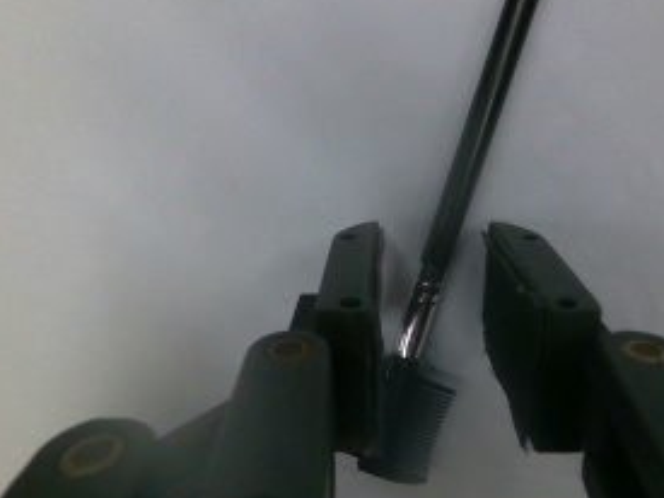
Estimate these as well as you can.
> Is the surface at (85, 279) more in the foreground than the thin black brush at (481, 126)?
no
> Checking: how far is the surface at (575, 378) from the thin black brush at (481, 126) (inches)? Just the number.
2.0
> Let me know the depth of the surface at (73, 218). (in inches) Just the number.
5.0
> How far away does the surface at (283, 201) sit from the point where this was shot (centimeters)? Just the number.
11.3
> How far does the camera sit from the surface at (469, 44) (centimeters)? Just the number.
9.6
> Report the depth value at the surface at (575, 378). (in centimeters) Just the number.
6.6
